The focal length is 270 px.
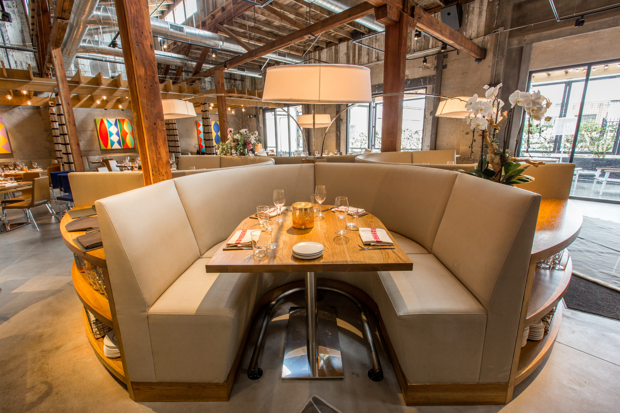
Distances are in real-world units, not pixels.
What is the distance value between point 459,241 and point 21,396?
8.49ft

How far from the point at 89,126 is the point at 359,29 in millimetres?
10066

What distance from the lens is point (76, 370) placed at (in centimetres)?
165

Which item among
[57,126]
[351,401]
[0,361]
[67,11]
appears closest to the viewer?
[351,401]

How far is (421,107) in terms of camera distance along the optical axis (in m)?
7.53

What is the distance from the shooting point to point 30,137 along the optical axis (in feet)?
27.9

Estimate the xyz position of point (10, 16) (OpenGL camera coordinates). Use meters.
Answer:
(-5.10, 3.24, -4.56)

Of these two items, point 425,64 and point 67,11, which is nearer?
point 67,11

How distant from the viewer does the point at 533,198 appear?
3.61 feet

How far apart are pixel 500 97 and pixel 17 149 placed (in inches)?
531

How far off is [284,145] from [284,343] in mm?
11432

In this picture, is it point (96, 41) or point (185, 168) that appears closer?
point (185, 168)

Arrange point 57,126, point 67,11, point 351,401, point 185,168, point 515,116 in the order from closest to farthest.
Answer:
point 351,401
point 67,11
point 185,168
point 515,116
point 57,126

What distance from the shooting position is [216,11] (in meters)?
6.77

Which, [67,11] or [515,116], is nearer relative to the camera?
[67,11]

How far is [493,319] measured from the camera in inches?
49.3

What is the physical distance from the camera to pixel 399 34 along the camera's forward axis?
141 inches

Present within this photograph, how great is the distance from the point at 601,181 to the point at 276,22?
8421 mm

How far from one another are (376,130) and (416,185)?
7.28 metres

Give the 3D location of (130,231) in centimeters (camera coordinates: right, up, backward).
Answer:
(-86, -12, -128)

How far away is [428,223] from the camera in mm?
1951

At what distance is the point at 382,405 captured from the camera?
138 centimetres

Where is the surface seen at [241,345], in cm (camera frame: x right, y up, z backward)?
(-41, -85, -163)
